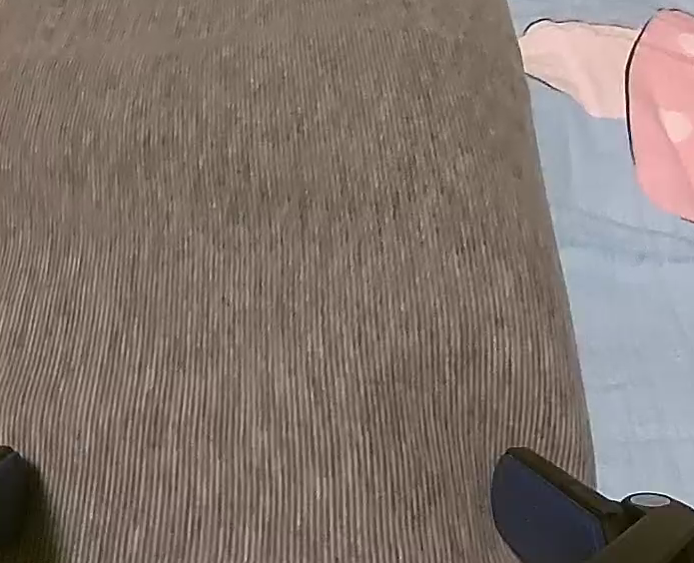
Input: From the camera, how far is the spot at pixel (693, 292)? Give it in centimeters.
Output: About 21.0 cm.
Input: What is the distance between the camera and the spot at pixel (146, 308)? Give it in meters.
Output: The depth is 0.163 m.
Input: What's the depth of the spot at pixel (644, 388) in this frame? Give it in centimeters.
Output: It's 18.7 cm away.
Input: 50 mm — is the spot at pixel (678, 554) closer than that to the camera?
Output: nope
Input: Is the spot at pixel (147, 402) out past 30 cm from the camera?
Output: nope
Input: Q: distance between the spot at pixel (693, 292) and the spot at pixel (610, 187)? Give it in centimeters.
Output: approx 5.1 cm
